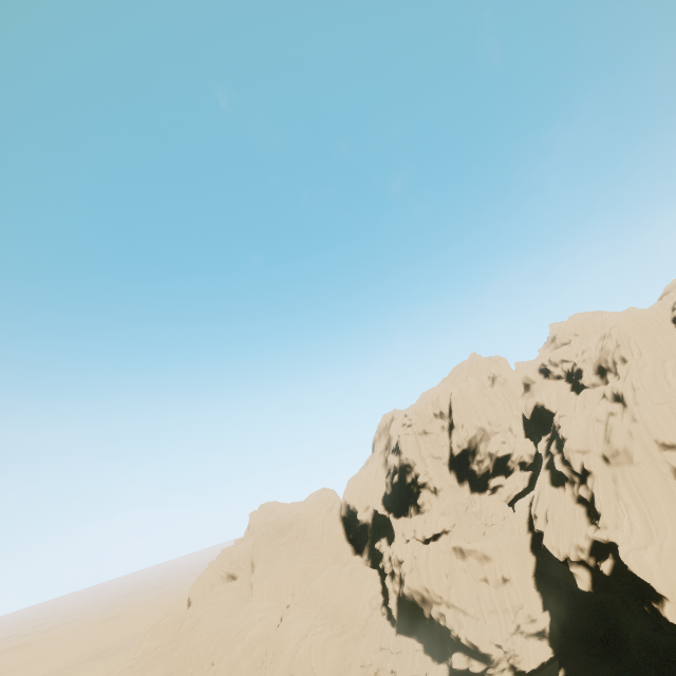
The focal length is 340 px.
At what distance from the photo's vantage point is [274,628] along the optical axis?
180 feet

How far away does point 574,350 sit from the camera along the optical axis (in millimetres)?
60625

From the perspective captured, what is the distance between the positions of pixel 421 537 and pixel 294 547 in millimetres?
33742

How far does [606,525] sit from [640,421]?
11.9 meters

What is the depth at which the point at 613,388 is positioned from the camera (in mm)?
44875

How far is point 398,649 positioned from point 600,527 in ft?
113

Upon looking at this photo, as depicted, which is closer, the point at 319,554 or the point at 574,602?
the point at 574,602

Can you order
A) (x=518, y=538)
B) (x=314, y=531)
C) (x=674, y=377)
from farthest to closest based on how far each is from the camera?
(x=314, y=531), (x=518, y=538), (x=674, y=377)

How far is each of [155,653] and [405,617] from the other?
39.4 m

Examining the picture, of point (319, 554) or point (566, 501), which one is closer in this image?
point (566, 501)

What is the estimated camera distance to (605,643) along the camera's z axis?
1411 inches

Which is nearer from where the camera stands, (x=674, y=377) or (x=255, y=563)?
(x=674, y=377)

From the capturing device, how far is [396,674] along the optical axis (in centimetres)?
4762

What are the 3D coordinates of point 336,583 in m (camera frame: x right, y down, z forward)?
(-0.29, 44.71, 61.53)

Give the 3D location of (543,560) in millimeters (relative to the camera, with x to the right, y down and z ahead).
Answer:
(26858, 29067, 44188)

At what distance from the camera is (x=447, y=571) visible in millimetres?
46906

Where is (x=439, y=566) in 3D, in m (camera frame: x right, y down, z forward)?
(14.30, 32.07, 47.41)

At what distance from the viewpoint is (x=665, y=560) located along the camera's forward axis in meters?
30.2

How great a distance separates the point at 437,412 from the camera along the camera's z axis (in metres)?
57.4

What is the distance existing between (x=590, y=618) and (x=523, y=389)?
37.4 m

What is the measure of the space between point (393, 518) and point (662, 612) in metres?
36.5

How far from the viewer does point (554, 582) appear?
138ft

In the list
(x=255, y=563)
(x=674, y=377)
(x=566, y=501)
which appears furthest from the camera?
(x=255, y=563)
